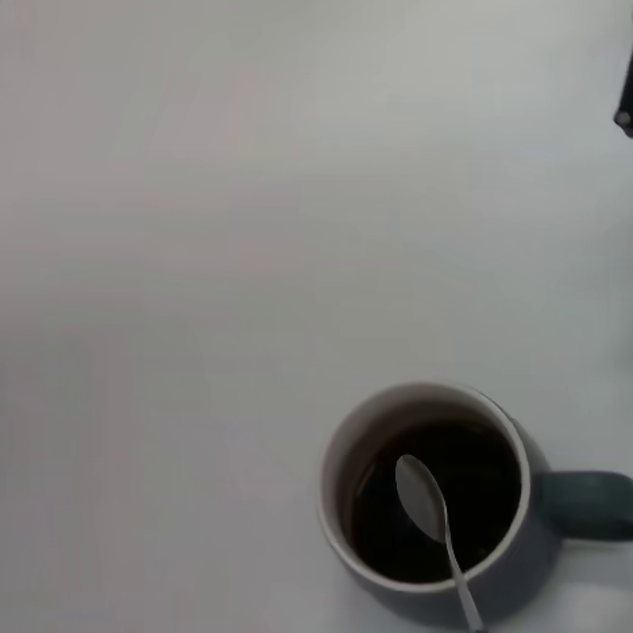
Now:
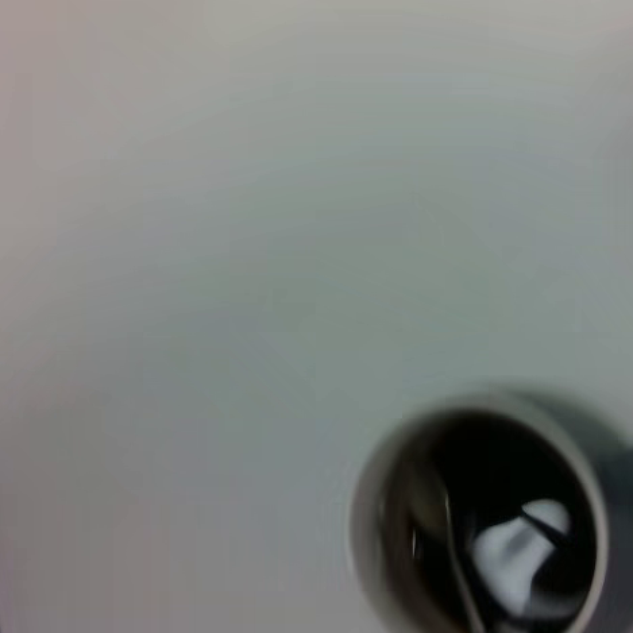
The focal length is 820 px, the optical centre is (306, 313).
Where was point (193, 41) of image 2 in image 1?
[264, 70]
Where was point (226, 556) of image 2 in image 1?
[171, 487]
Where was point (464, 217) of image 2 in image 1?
[450, 258]
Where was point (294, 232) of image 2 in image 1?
[307, 238]
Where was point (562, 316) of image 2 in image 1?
[508, 350]
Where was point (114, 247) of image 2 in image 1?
[146, 214]
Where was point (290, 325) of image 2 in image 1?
[283, 310]
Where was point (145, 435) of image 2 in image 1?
[128, 372]
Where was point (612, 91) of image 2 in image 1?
[588, 192]
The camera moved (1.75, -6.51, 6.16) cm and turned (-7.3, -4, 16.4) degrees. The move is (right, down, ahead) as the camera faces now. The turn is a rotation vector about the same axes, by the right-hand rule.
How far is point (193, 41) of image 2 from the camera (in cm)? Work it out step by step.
Same point in image 1: (264, 70)
Lens distortion: small
Corrected for the turn = (264, 70) rotated by (7.3, 4, -16.4) degrees = (235, -31)
Disparity in y = -31 - 41 = -72 px
Pixels from centre = -31 - 313 = -344 px
Depth = (focal length × move down - pixels from centre × move ahead) / disparity = (820 × (-6.51) - (-344) × 6.16) / (-72) = (-5338.2 - (-2119.04)) / (-72) = -3219.16 / (-72) = 44.7 cm
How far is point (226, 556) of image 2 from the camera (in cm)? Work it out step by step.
Same point in image 1: (171, 487)
Lens distortion: small
Corrected for the turn = (171, 487) rotated by (7.3, 4, -16.4) degrees = (269, 403)
Disparity in y = 403 - 556 = -153 px
Pixels from centre = 403 - 313 = 90 px
Depth = (focal length × move down - pixels from centre × move ahead) / disparity = (820 × (-6.51) - 90 × 6.16) / (-153) = (-5338.2 - 554.4) / (-153) = -5892.6 / (-153) = 38.5 cm
